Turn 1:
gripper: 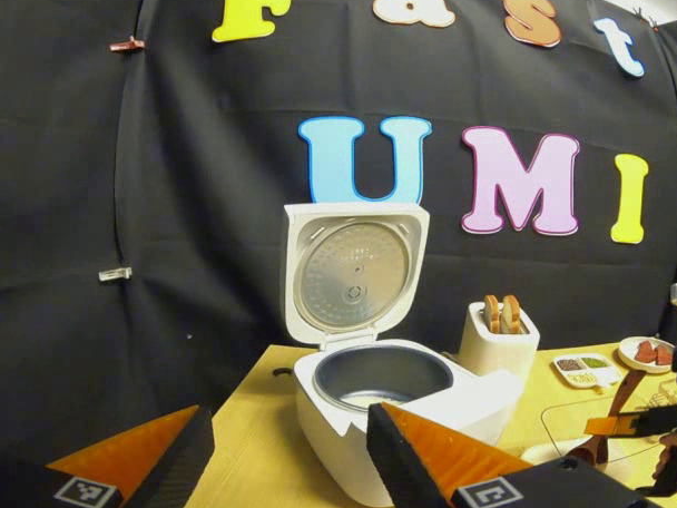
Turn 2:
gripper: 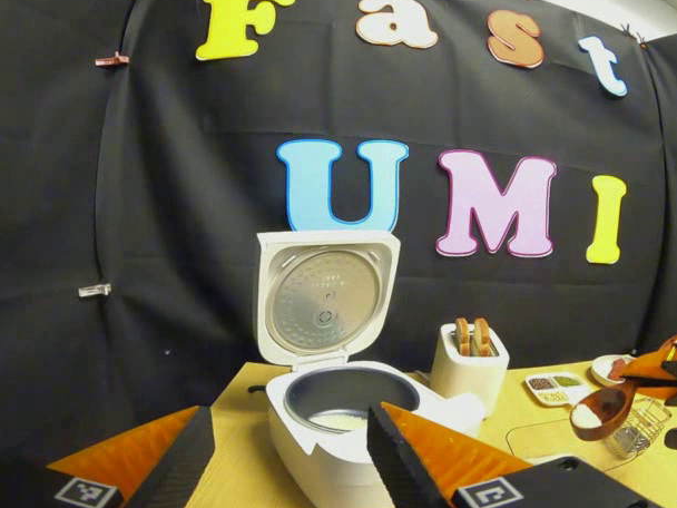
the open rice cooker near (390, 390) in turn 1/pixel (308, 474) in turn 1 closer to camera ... pixel (308, 474) in turn 1
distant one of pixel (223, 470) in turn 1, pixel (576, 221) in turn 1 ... pixel (576, 221) in turn 1
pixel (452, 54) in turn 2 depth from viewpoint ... 83.4 cm
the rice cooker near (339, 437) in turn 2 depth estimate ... 35.0 cm
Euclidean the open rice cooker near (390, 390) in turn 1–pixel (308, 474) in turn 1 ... 21.5 cm
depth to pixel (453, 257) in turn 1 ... 86.9 cm
